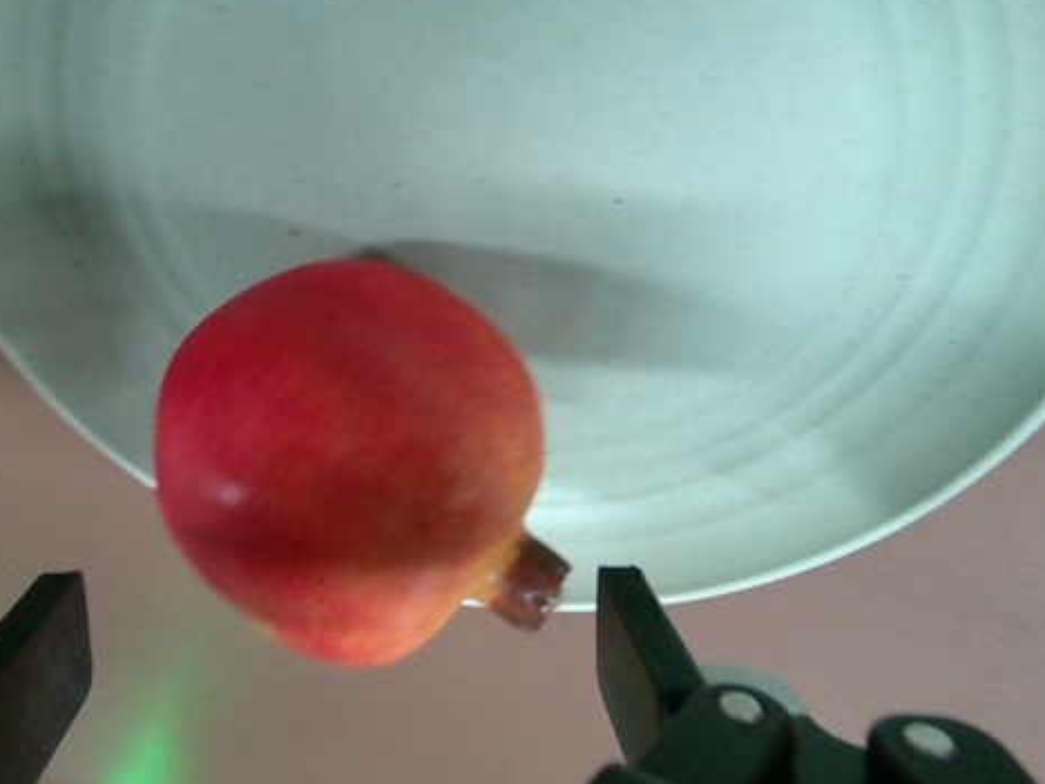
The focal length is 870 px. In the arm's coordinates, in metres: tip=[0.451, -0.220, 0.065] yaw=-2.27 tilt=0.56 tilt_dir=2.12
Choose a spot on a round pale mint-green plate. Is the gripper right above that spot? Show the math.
Round pale mint-green plate: pixel (800, 182)
Where the gripper would land: (348, 571)
Offset right in the image ≈ 0.076 m
Offset up in the image ≈ 0.062 m
Image right, in the arm's axes = (cos(yaw), sin(yaw)) = (cos(-2.27), sin(-2.27)) = (-0.644, -0.765)
Image up, in the arm's axes = (-sin(yaw), cos(yaw)) = (0.765, -0.644)
Move = offset right × image right + offset up × image up = 0.076 × (-0.644, -0.765) + 0.062 × (0.765, -0.644) = (-0.002, -0.098) m
Target = tip + move = (0.451, -0.220) + (-0.002, -0.098) = (0.449, -0.318) m
Distance to move = √((-0.002)² + (-0.098)²) = 0.098 m
Lined up (within 0.02 m)? 0.098 ≥ 0.02, so no
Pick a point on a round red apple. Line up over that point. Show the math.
Round red apple: pixel (351, 459)
Where the gripper would land: (348, 571)
Offset right in the image ≈ -0.002 m
Offset up in the image ≈ 0.019 m
Image right, in the arm's axes = (cos(yaw), sin(yaw)) = (cos(-2.27), sin(-2.27)) = (-0.644, -0.765)
Image up, in the arm's axes = (-sin(yaw), cos(yaw)) = (0.765, -0.644)
Move = offset right × image right + offset up × image up = -0.002 × (-0.644, -0.765) + 0.019 × (0.765, -0.644) = (0.016, -0.011) m
Target = tip + move = (0.451, -0.220) + (0.016, -0.011) = (0.467, -0.231) m
Distance to move = √(0.016² + (-0.011)²) = 0.019 m
Lined up before the move (within 0.02 m)? 0.019 < 0.02, so yes
